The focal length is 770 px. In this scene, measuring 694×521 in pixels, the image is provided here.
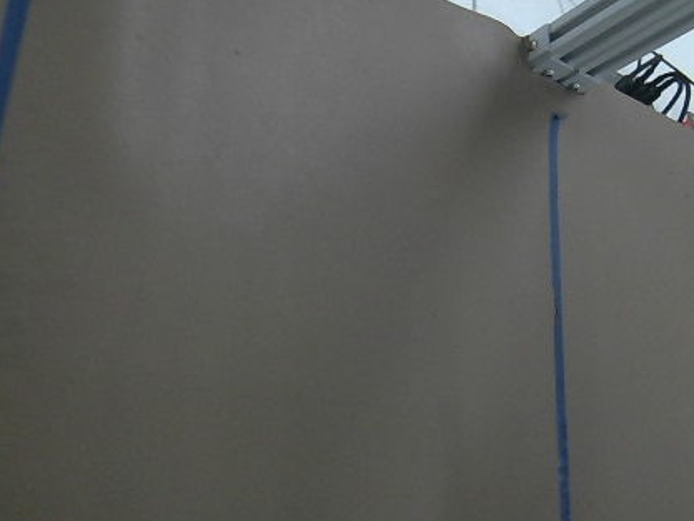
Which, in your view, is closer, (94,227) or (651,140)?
(94,227)

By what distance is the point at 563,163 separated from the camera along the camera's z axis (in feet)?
2.065

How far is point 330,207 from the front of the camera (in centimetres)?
48.5

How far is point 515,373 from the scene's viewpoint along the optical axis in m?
0.536

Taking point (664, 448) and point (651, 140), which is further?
point (651, 140)

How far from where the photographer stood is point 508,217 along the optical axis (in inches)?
22.64

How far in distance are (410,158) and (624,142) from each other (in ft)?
0.848

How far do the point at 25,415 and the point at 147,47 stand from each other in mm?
211

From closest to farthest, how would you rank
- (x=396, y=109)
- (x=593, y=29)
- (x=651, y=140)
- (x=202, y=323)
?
(x=202, y=323) → (x=396, y=109) → (x=593, y=29) → (x=651, y=140)

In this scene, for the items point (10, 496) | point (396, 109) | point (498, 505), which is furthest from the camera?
point (396, 109)

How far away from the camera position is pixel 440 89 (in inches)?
22.40

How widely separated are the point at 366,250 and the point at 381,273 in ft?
0.058

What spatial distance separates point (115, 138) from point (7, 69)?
59 millimetres

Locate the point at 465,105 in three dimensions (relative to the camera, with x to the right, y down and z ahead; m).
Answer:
(0.088, -0.115, 0.579)

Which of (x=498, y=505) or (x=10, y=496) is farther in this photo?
(x=498, y=505)

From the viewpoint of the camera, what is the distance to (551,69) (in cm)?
62.8

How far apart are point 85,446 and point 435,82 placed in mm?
350

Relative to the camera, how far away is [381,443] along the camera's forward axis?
1.506ft

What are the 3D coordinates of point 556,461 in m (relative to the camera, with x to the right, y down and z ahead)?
(0.148, 0.143, 0.536)

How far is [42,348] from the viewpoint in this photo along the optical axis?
368mm

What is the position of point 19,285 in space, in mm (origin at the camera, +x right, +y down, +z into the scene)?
(-153, 12, 371)

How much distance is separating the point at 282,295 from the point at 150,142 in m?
0.110

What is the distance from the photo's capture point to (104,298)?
0.391 m
